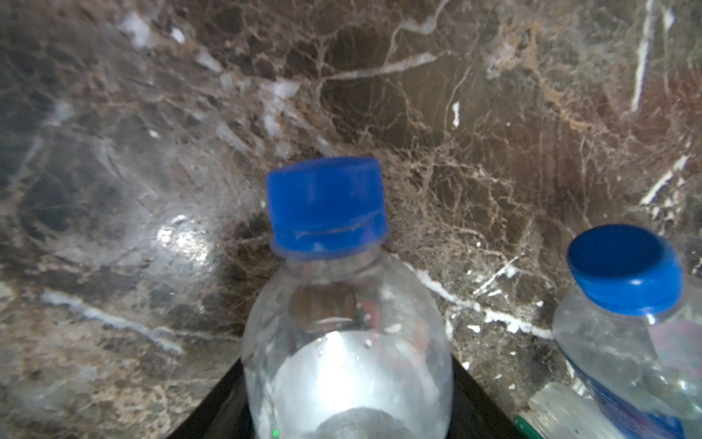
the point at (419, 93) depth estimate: 10 cm
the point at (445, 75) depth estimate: 10 cm
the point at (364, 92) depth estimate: 9 cm
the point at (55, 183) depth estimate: 8 cm
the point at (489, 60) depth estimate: 10 cm
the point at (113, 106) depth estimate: 8 cm
